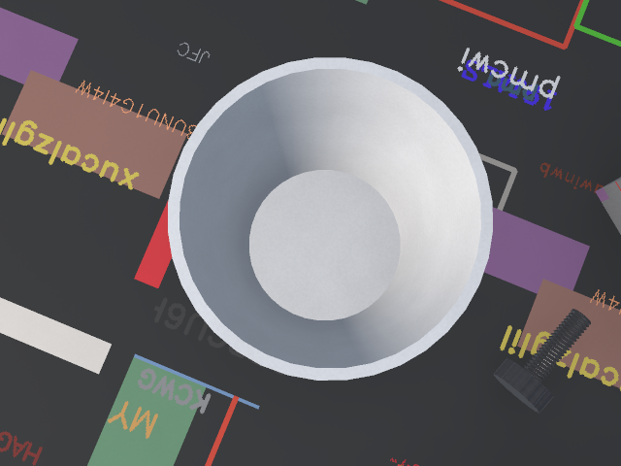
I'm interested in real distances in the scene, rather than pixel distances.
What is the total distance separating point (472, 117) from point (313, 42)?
2.44 inches

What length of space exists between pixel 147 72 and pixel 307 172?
6.7 centimetres

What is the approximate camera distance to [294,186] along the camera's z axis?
0.307 m

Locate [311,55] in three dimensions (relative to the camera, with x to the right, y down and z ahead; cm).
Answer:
(0.1, -6.3, 31.6)

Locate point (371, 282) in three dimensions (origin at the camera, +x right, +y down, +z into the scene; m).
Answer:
(0.021, 0.017, 0.303)

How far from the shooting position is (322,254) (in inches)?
11.97

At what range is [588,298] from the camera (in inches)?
12.08

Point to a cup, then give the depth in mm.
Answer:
[330, 218], 305 mm

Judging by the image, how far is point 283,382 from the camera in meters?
0.304

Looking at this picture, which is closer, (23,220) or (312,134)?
(312,134)

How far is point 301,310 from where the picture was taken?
0.991ft

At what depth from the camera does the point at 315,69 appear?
23.0 cm

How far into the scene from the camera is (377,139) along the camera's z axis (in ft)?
0.879

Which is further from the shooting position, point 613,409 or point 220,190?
point 613,409

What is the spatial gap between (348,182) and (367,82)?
0.075m

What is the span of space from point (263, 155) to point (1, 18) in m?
0.117

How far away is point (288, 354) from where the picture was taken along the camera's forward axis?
0.231 metres

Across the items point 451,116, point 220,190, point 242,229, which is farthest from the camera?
point 242,229
